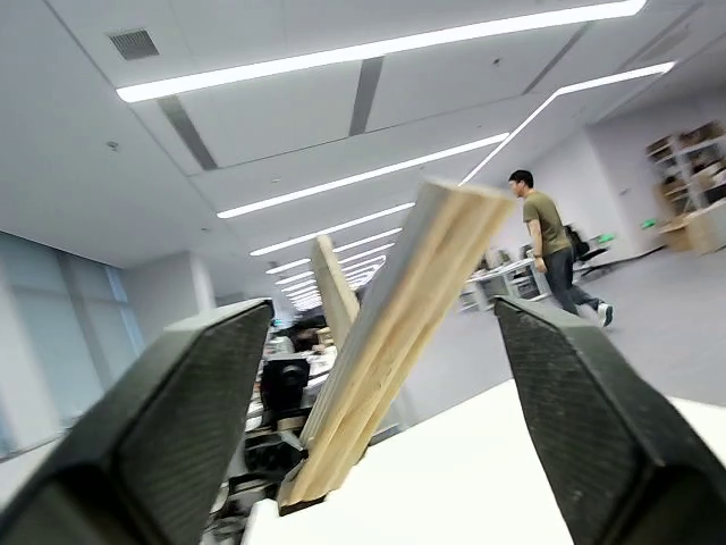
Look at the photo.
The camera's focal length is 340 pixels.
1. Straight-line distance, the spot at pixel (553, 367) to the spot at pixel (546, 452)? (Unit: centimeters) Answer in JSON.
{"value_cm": 2.0}
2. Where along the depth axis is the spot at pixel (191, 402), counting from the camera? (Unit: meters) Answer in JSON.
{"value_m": 0.063}
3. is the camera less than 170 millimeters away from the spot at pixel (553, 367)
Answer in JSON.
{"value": true}
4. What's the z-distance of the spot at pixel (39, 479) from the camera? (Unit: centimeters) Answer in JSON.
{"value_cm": 4.4}
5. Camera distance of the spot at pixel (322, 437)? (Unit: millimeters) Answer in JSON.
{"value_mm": 189}
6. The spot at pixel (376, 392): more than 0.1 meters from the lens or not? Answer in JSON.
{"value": true}
